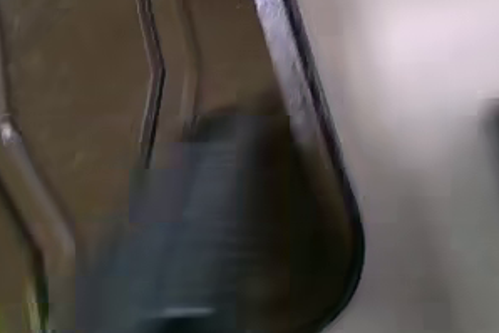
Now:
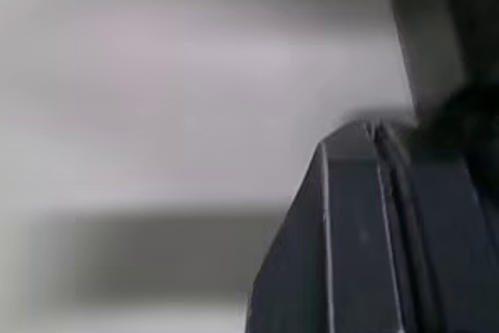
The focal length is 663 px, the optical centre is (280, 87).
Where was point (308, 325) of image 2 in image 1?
on the gripper
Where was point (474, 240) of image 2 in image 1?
on the gripper
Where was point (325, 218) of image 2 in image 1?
on the gripper
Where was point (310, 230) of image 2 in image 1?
on the gripper
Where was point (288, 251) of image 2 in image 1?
on the gripper
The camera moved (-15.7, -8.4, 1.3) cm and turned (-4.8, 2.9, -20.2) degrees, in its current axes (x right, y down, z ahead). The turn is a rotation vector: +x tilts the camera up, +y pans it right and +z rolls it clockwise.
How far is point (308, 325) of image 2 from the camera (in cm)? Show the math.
In image 1: it moves with the camera, so can't triangulate
Estimated depth ≈ 6.0 cm
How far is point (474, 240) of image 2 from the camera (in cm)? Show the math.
In image 1: it moves with the camera, so can't triangulate
Estimated depth ≈ 6.8 cm
